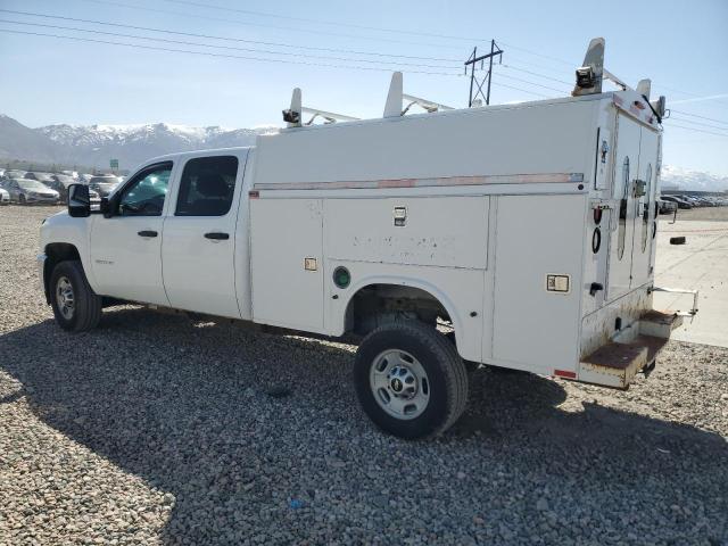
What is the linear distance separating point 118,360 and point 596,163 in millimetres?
4886

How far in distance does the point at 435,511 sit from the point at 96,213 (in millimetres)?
5104

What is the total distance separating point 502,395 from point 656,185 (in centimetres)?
226

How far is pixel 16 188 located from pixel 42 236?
32.9 meters

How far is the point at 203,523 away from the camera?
3160mm

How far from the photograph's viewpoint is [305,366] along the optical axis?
19.6 feet

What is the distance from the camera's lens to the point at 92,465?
376 centimetres

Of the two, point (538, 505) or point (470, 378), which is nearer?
point (538, 505)

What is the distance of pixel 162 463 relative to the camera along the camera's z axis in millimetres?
3822

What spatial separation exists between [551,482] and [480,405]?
4.30 feet

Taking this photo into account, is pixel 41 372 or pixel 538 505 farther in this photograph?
pixel 41 372

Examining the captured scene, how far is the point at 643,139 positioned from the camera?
4.47m

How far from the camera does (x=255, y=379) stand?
5566mm

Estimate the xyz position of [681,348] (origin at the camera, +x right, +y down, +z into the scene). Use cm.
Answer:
(370, 88, 677)

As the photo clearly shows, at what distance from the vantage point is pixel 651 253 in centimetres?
505

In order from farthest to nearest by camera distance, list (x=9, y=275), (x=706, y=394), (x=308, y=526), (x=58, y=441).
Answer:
(x=9, y=275) > (x=706, y=394) > (x=58, y=441) > (x=308, y=526)

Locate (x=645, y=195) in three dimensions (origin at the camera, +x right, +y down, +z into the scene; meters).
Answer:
(2.26, -0.63, 4.68)

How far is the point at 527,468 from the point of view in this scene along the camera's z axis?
12.7 ft

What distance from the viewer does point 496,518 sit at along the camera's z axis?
327cm

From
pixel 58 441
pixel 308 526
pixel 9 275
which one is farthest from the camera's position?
pixel 9 275

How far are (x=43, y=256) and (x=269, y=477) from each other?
17.1ft

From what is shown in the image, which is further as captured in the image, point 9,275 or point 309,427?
point 9,275

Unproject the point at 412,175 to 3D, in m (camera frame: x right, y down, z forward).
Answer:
(0.34, -0.69, 4.10)
